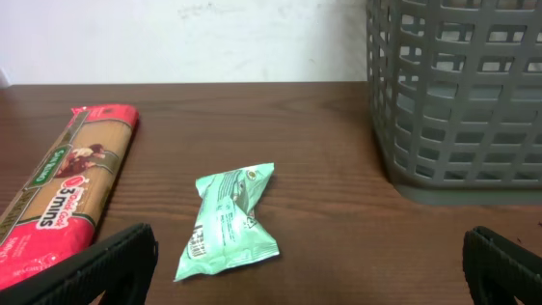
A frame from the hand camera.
- Is the teal packet at (230, 241) located on the left relative to the gripper in this image? Yes or no?
- yes
- Is the red spaghetti packet at (50, 217) located on the left relative to the gripper in this image? Yes or no?
- yes
- From this vantage point, how far off is the teal packet at (230, 241) in millimetres?
- 251 mm
- I need the approach-axis distance from the fingertips to the red spaghetti packet at (50, 217). Give it in millimetres.
- 142 mm
